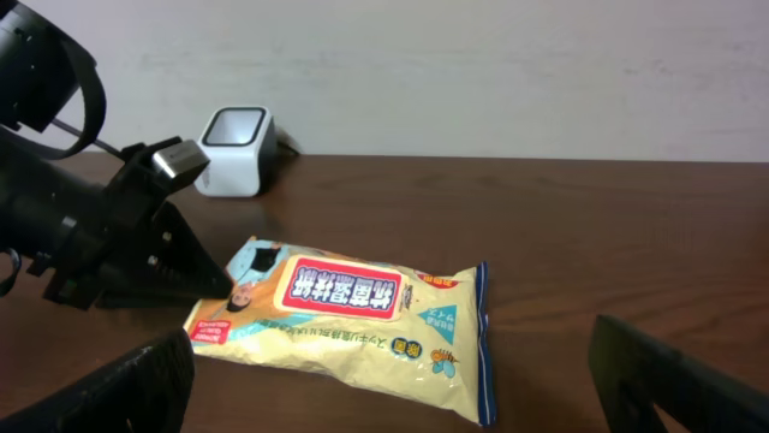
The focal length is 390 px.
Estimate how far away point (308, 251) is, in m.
0.309
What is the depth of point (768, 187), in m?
0.488
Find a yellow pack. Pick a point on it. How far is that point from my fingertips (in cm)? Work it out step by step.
Where the fingertips would meet: pixel (380, 358), depth ≈ 9.5 cm
Yellow pack: pixel (375, 324), depth ≈ 25.6 cm
Ahead = object depth - fingertip depth = 25.6 - 9.5 = 16.1 cm
Right of the fingertips ≈ -0.3 cm
Down from the fingertips ≈ 3.7 cm
Total distance = sqrt(ahead^2 + right^2 + down^2) = sqrt(16.1^2 + (-0.3)^2 + 3.7^2) = 16.5 cm
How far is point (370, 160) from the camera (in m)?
0.586
